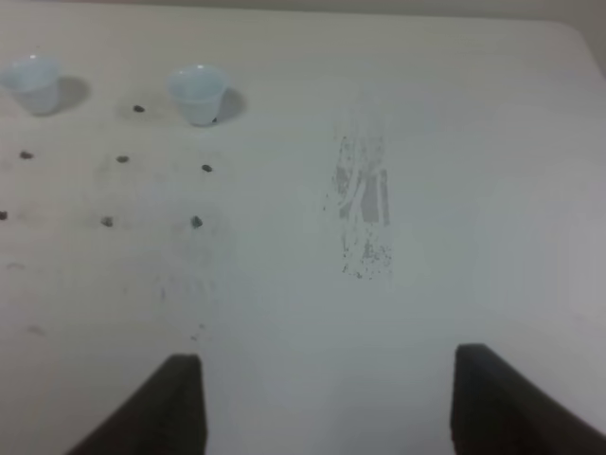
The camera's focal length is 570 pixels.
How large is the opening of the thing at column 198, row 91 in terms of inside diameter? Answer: 49 mm
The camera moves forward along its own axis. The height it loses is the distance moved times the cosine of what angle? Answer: 40 deg
